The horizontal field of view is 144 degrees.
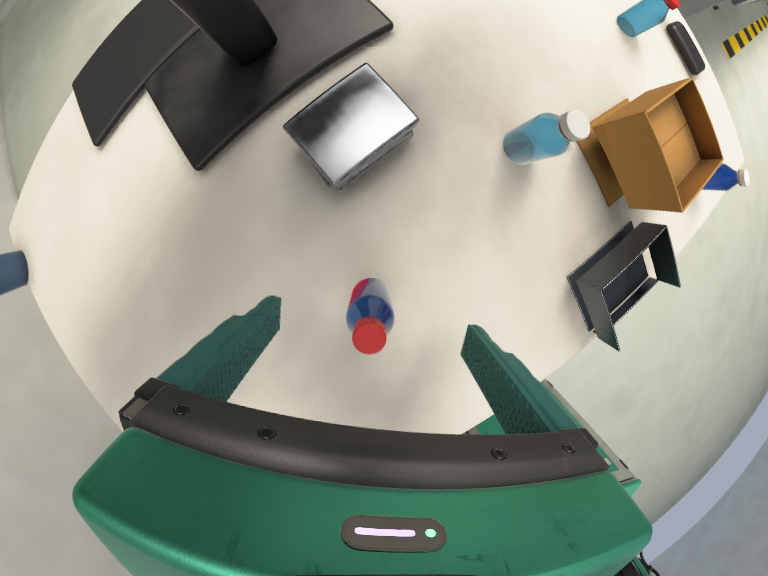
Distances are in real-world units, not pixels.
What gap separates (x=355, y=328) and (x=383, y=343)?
22 mm

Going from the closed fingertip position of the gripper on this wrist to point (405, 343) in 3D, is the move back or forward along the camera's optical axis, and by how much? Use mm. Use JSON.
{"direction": "forward", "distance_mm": 122}

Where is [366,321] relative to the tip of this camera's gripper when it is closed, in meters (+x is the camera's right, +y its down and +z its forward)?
(-0.005, -0.004, 0.003)

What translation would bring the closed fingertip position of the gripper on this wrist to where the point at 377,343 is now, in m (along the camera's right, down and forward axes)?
(0.003, 0.011, 0.003)

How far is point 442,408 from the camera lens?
352 millimetres

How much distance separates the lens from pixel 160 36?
0.692 feet

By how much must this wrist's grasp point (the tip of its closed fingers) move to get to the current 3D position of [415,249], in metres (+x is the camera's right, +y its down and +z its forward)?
(0.039, -0.066, 0.098)

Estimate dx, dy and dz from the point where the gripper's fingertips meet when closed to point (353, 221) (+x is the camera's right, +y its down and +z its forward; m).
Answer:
(-0.023, -0.092, 0.089)

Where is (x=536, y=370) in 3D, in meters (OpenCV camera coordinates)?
(0.192, 0.104, 0.345)

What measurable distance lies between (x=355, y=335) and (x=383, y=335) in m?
0.019

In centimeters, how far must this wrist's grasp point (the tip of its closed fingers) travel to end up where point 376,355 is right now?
13.4

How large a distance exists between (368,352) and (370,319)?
23 mm

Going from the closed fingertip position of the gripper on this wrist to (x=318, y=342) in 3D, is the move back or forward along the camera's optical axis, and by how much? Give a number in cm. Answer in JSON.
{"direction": "forward", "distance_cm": 12.0}

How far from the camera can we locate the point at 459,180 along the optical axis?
28.8 centimetres

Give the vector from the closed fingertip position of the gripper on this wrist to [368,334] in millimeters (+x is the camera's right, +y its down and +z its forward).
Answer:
(-3, 5, 1)

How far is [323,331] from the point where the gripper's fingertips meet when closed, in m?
0.132

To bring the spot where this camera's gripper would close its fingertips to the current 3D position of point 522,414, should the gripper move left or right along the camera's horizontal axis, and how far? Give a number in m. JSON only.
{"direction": "right", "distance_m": 0.067}

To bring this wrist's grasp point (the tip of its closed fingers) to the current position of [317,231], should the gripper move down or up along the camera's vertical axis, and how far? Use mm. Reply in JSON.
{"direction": "up", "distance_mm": 83}

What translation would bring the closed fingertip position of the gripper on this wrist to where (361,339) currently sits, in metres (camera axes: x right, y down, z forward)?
(-0.008, 0.008, 0.002)

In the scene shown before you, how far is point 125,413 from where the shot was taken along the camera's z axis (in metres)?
0.063
